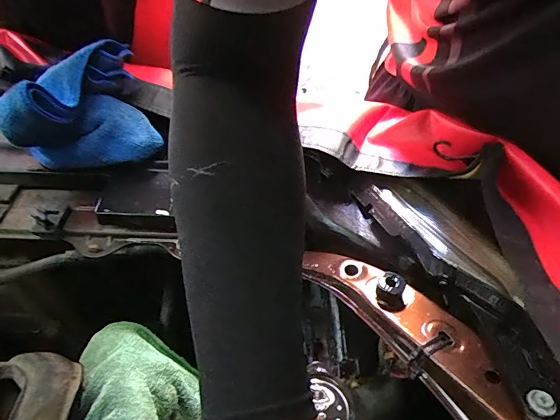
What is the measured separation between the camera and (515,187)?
0.363 m

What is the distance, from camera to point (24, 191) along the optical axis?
51.5 cm

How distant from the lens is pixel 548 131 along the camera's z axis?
1.040 feet

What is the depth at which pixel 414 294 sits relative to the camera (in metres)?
0.325

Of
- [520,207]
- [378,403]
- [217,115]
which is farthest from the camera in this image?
[378,403]

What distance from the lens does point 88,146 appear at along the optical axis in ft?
1.583

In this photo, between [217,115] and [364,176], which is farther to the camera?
[364,176]

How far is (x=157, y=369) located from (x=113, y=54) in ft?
1.152

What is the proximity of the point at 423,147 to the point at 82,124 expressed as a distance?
14.77 inches

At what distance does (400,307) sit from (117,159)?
35.9 centimetres

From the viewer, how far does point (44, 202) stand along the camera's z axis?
1.652ft

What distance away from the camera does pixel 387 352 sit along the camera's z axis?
0.336 m

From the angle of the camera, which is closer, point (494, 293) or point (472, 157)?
point (494, 293)

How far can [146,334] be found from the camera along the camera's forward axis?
48.6 centimetres

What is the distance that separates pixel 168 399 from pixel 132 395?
5.4 cm

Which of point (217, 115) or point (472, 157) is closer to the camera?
point (217, 115)

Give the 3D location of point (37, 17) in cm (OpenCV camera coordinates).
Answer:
(-32.3, -25.8, 57.0)

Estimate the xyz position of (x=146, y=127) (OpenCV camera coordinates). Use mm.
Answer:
(-158, -99, 501)

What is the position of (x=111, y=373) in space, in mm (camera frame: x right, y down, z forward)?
(-144, 141, 364)

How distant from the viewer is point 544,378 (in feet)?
0.813

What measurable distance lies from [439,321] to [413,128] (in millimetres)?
224

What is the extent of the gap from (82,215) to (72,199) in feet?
0.094

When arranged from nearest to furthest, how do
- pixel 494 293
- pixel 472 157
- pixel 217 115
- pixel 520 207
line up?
pixel 217 115 → pixel 494 293 → pixel 520 207 → pixel 472 157
